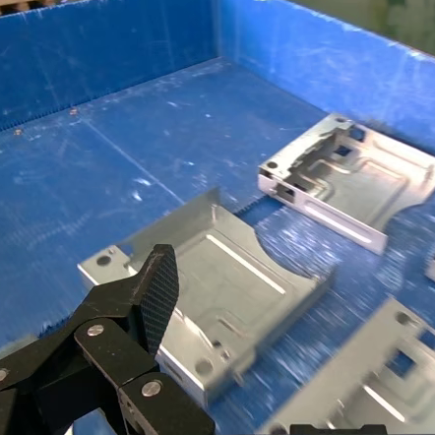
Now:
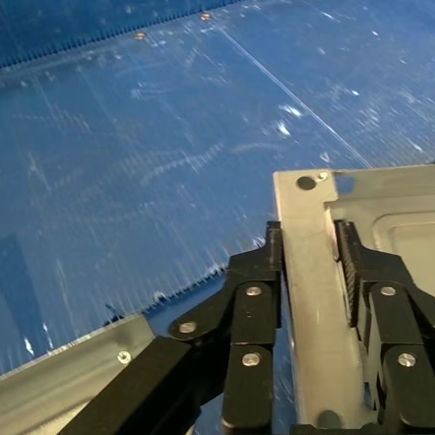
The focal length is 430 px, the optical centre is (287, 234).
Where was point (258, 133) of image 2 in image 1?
[117, 201]
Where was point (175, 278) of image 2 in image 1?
[59, 311]
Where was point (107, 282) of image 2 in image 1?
[6, 322]
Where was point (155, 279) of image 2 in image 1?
[44, 315]
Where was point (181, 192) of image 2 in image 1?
[59, 251]
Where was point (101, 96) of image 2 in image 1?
out of view
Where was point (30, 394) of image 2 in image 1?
out of view
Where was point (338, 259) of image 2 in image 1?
hidden
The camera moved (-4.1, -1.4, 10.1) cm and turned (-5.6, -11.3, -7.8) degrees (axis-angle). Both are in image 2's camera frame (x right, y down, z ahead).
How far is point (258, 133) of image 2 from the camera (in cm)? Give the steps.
Same point in image 1: (117, 201)
Lens distortion: small
With the camera's turn undone = (117, 201) rotated by (5.6, 11.3, 7.8) degrees = (216, 145)
Shift in x = 216 - 258 = -42 px
Pixels from centre = 216 - 287 = -71 px
Depth = (focal length * move right - pixels from centre * move ahead) / shift = (430 * (-4.1) - (-71) * 10.1) / (-42) = (-1763 - (-717.1)) / (-42) = -1045.9 / (-42) = 24.9 cm
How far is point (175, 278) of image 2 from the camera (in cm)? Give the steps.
Same point in image 1: (59, 311)
Lens distortion: small
With the camera's turn undone = (59, 311) rotated by (5.6, 11.3, 7.8) degrees = (155, 241)
Shift in y = 241 - 278 = -37 px
Pixels from centre = 241 - 234 = 7 px
Depth = (focal length * move down - pixels from centre * move ahead) / shift = (430 * (-1.4) - 7 * 10.1) / (-37) = (-602 - 70.7) / (-37) = -672.7 / (-37) = 18.2 cm
